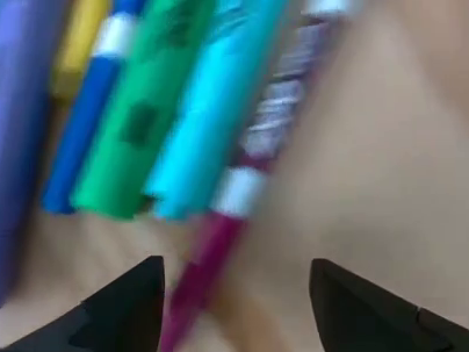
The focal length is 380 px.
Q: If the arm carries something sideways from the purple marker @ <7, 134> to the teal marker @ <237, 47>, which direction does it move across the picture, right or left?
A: Right
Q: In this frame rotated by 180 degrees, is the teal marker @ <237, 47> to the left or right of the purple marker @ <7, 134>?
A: Left
